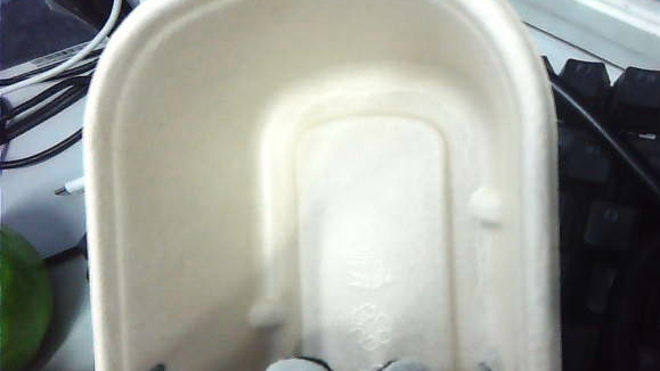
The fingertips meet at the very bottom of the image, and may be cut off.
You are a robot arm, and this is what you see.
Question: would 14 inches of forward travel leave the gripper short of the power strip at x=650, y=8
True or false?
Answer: false

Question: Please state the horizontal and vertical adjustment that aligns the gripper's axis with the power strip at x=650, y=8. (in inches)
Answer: right: 4.6 / up: 1.1

